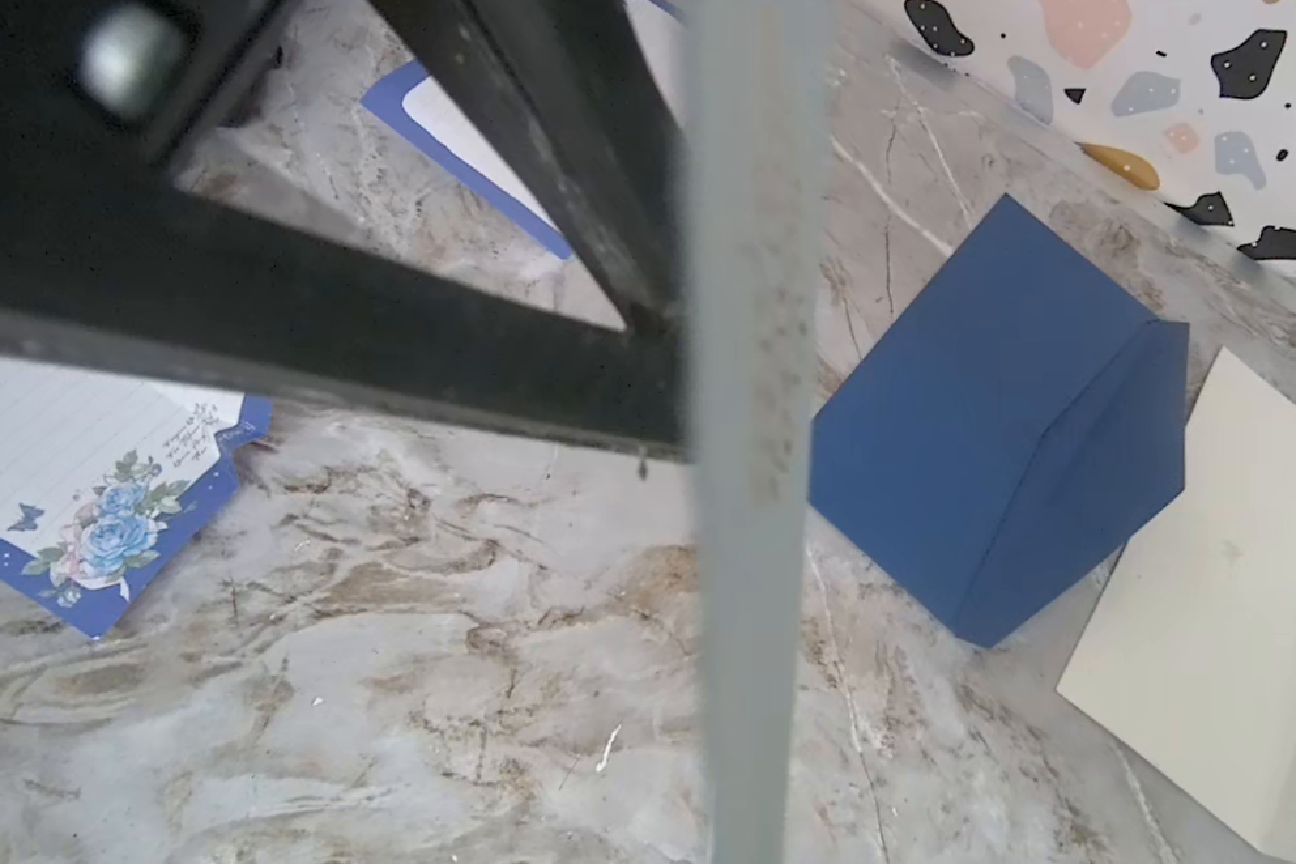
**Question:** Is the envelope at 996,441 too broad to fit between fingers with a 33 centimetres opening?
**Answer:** No.

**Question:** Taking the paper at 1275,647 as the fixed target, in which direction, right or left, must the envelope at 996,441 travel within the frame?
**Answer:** Right.

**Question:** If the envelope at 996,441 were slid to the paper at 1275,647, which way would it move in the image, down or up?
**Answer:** Down.

